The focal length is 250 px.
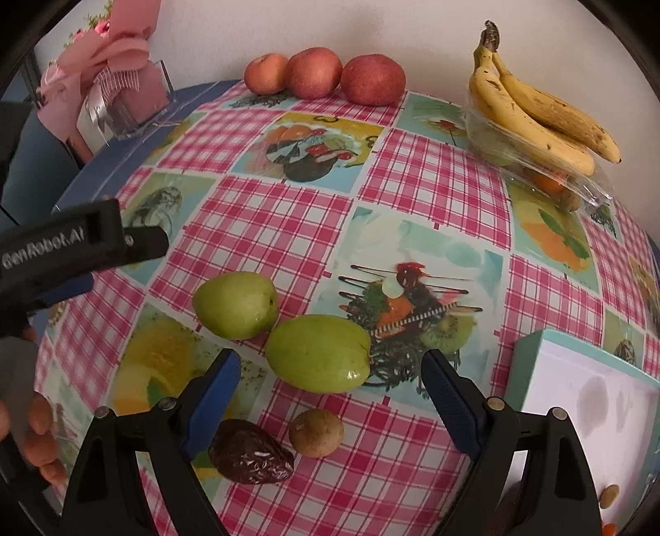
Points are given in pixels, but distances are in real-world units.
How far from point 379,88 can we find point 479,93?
116mm

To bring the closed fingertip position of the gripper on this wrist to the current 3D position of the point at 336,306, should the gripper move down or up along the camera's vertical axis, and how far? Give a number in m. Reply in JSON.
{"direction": "up", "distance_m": 0.023}

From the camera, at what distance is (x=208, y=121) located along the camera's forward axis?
0.249 metres

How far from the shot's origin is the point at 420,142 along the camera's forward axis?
206 mm

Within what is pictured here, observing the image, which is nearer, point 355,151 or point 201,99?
point 355,151

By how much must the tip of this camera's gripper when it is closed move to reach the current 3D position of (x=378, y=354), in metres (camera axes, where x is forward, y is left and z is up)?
(0.004, -0.026, -0.002)

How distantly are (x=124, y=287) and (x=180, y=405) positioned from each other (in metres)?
0.158

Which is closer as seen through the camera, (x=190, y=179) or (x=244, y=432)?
(x=244, y=432)

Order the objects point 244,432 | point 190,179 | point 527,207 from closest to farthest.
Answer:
1. point 244,432
2. point 527,207
3. point 190,179

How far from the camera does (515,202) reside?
0.168 meters

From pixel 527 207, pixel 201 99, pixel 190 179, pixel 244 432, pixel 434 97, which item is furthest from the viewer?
pixel 201 99

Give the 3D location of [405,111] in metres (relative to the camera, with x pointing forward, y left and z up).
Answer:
(0.238, -0.090, 0.202)

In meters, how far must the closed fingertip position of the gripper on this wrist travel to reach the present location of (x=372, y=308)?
0.036

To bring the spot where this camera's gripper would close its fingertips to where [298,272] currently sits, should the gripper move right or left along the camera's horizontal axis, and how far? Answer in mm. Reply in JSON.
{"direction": "left", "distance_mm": 20}

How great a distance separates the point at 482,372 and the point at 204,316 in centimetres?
15.9

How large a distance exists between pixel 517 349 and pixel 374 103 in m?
0.281

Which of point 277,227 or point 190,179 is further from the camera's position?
point 190,179

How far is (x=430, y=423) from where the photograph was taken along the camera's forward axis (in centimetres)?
11.4

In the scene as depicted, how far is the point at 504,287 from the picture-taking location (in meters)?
0.141

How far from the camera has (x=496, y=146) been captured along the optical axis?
155mm

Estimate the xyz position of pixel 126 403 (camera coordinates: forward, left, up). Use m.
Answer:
(0.122, 0.145, -0.086)

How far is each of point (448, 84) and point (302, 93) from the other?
198mm

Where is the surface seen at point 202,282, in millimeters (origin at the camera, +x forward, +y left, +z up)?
(158, 86, 1)

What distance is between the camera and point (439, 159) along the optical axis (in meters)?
0.192

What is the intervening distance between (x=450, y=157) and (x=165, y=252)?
24.0 centimetres

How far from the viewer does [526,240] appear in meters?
0.150

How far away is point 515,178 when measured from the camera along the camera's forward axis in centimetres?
18.5
